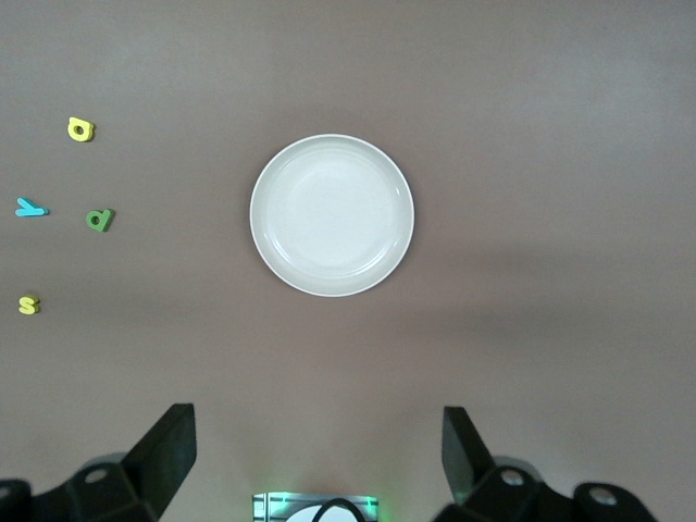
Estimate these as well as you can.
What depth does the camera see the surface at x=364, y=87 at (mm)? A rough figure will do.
491 millimetres.
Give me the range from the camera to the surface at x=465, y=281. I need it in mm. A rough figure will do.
About 556 millimetres from the camera.
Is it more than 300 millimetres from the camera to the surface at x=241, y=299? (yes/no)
Yes.
